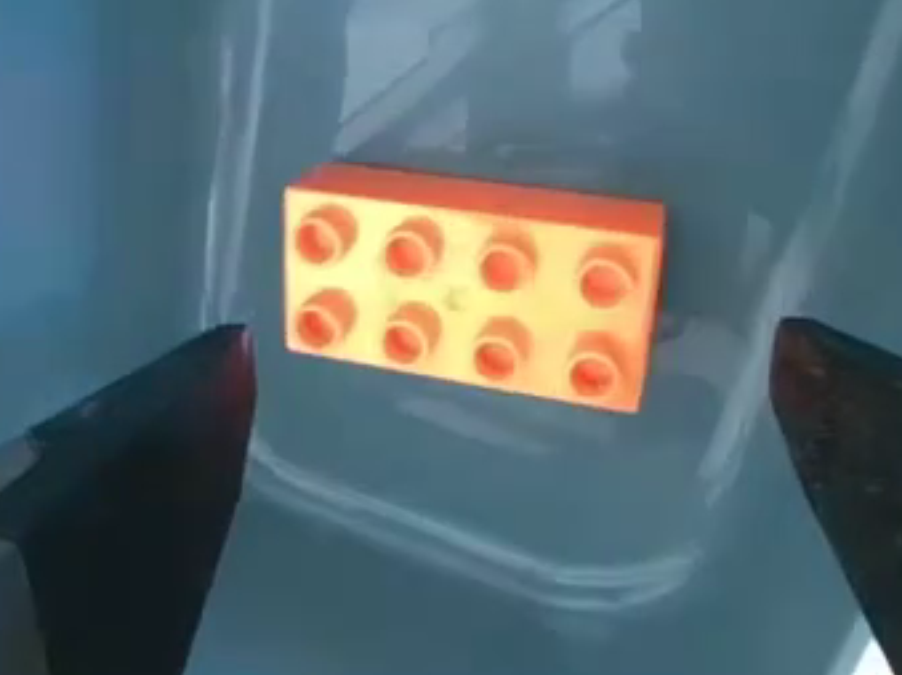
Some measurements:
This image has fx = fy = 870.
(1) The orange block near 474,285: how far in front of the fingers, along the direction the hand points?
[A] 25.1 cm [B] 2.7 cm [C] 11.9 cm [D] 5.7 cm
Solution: B
